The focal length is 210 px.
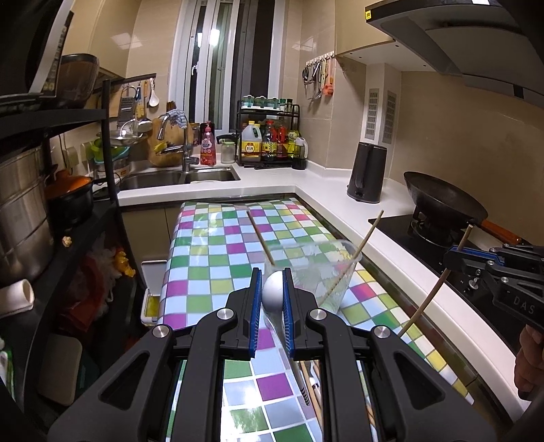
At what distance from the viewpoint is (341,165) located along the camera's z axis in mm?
1101

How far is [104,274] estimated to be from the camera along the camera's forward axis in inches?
25.69

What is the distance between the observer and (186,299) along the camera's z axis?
0.377 metres

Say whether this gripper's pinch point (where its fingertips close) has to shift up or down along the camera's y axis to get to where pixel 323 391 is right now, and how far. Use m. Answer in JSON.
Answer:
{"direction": "down", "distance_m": 0.017}

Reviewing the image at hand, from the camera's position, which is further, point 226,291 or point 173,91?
point 173,91

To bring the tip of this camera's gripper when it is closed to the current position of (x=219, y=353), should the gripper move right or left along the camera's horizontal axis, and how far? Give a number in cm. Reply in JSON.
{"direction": "left", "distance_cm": 1.8}

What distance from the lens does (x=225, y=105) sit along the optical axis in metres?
1.264

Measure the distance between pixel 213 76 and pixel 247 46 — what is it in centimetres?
34.1

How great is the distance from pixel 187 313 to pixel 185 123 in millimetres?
990

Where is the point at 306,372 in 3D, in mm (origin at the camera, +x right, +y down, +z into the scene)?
(53, 236, 260)

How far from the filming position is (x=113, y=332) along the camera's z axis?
517 mm

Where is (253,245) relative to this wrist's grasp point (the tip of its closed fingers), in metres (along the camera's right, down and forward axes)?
(-0.053, 0.033, 0.448)

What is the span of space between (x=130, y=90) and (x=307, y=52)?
1183 millimetres

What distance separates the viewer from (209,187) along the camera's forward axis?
853mm

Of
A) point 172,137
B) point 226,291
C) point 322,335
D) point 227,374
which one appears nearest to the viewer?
point 322,335

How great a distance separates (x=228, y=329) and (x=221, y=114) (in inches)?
58.55

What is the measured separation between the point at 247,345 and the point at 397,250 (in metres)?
0.558

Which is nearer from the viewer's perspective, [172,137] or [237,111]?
[172,137]

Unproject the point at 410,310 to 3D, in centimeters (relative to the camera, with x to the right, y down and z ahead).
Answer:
(32.6, 20.9, 38.1)

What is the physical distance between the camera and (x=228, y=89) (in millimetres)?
1214

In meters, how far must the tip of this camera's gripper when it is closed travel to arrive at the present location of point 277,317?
0.029

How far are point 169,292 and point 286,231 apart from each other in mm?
395

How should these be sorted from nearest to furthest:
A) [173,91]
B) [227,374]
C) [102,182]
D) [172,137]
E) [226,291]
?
[227,374]
[226,291]
[102,182]
[172,137]
[173,91]

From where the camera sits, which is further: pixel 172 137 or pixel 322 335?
pixel 172 137

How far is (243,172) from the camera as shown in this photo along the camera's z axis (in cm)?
111.5

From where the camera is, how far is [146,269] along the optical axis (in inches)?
34.29

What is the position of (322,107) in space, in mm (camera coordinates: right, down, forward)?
(275, -631, 1011)
